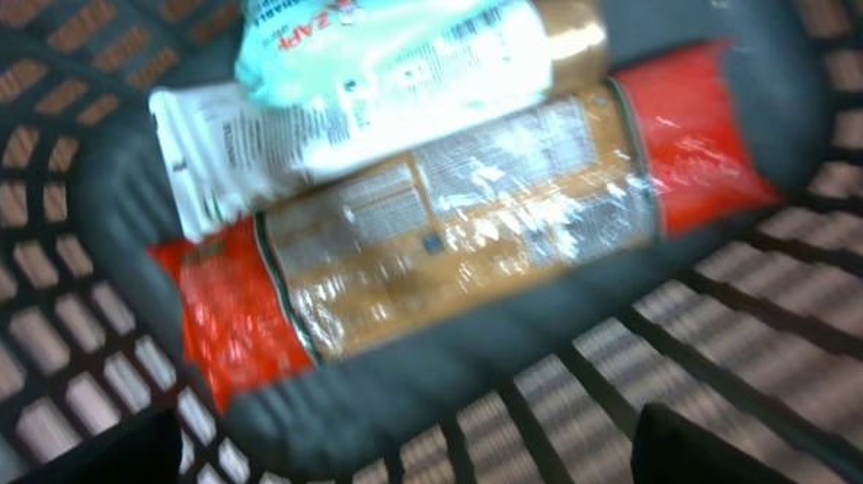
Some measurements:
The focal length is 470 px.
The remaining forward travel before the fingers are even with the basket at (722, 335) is 9 centimeters.
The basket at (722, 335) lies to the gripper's right.
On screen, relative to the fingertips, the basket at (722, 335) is higher.
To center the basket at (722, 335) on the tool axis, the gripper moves 14 centimeters right and 4 centimeters down.
